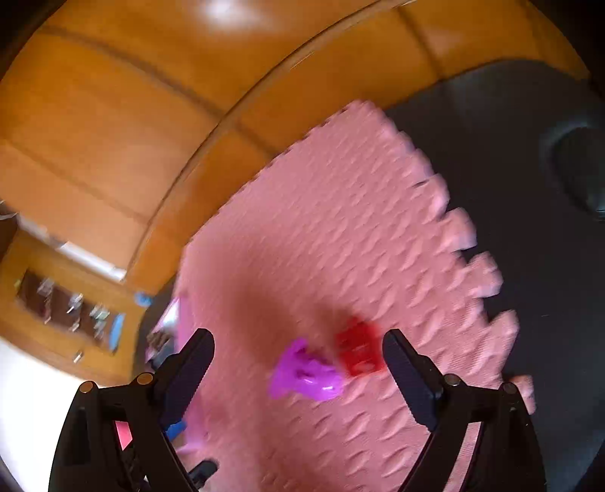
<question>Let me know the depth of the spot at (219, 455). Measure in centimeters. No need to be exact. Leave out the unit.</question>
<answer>21</answer>
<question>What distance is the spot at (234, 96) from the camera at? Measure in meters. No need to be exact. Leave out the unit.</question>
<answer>0.32</answer>
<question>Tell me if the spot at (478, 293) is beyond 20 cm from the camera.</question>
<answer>no</answer>
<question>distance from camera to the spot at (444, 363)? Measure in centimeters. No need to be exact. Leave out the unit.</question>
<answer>12</answer>
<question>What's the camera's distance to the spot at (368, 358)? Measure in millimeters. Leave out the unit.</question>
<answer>147</answer>
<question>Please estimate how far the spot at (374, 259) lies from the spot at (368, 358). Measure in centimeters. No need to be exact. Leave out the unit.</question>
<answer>9</answer>
